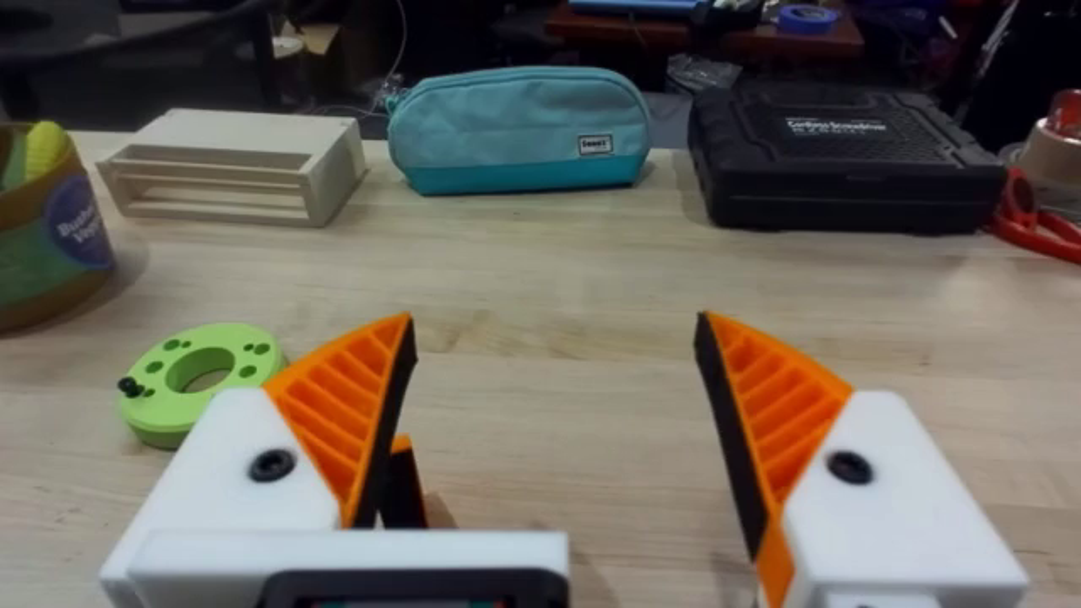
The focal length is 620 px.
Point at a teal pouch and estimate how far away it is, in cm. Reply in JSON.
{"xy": [519, 125], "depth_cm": 54.3}
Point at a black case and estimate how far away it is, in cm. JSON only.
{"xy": [840, 156], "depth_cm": 49.2}
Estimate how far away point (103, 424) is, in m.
0.359
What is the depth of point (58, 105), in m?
0.955
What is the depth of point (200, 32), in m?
1.048
